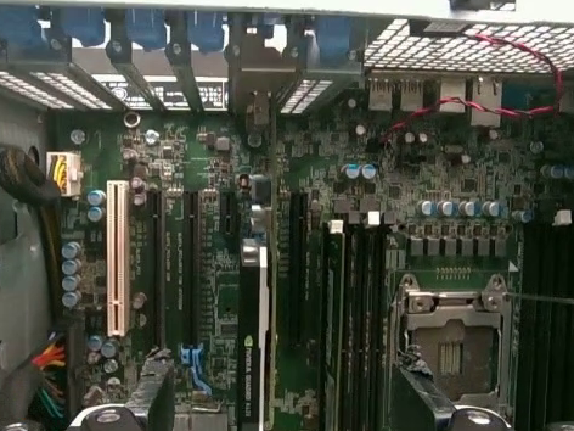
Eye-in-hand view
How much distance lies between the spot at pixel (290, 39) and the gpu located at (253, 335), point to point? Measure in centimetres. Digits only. 12
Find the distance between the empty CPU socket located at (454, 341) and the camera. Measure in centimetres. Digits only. 29
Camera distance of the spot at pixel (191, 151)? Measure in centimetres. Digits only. 27
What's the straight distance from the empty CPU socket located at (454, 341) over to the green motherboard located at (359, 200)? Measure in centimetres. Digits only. 10
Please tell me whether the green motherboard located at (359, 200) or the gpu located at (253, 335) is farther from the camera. green motherboard
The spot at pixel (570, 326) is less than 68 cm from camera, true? Yes.
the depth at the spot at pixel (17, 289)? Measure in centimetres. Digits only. 23
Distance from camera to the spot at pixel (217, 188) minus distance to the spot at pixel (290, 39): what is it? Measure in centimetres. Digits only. 11
